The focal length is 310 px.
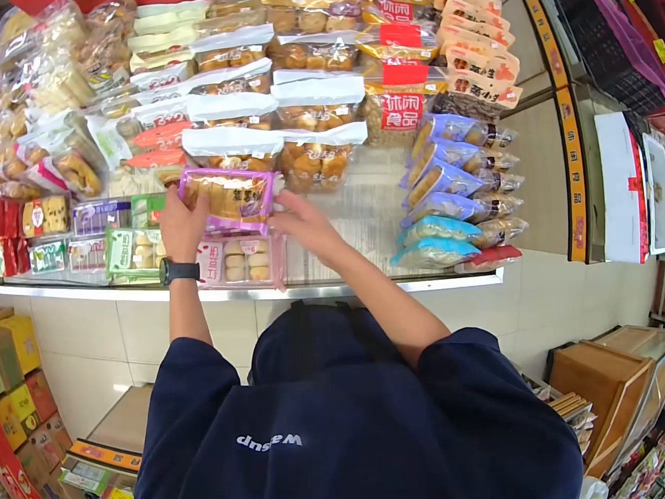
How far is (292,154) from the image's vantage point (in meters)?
0.572

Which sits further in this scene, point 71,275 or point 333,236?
point 71,275

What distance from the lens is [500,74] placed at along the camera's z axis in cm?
53.7

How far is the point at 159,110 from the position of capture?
49.9 cm

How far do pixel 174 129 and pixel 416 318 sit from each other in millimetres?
558

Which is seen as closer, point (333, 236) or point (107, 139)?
point (333, 236)

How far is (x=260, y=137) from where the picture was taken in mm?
505

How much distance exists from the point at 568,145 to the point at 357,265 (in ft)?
3.595

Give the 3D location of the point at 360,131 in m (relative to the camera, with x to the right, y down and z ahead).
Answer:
(0.054, -0.220, 0.540)

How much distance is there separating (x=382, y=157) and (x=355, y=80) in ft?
0.786

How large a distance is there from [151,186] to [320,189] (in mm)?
423

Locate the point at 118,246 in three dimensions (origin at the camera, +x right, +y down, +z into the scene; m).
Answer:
(-0.431, -0.006, 0.512)

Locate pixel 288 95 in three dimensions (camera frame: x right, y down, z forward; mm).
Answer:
(-77, -285, 511)

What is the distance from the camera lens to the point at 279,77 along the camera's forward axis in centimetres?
51.1

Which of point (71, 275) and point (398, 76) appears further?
point (71, 275)

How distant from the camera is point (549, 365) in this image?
1.788 meters

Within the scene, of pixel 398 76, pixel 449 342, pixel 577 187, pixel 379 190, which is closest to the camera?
pixel 449 342

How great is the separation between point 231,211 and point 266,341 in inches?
10.46

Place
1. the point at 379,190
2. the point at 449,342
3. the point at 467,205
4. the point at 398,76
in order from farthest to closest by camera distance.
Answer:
the point at 379,190 > the point at 467,205 > the point at 398,76 > the point at 449,342

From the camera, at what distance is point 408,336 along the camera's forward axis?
0.439 metres

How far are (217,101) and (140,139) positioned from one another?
0.608 feet

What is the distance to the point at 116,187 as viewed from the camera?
2.085 ft

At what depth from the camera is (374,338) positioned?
492 millimetres
